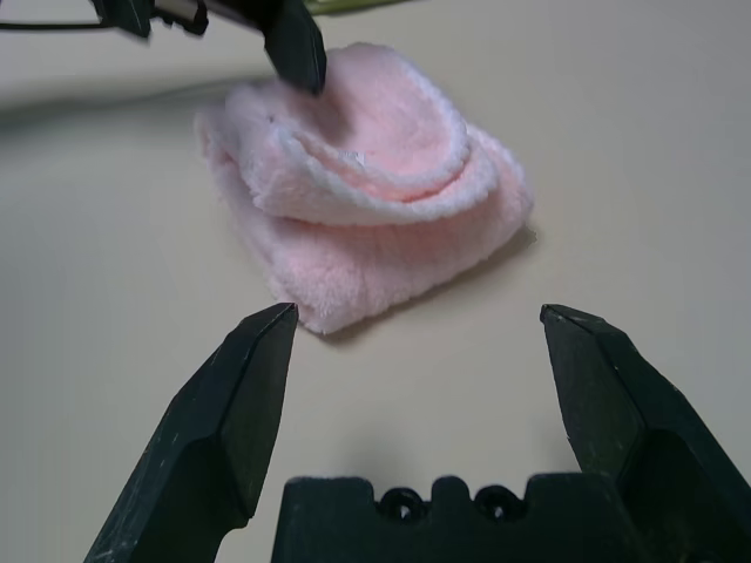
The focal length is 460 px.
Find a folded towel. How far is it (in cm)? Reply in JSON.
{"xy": [364, 210], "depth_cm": 18.7}
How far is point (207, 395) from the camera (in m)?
0.083
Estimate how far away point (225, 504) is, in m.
0.084
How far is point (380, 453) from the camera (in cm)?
16.6
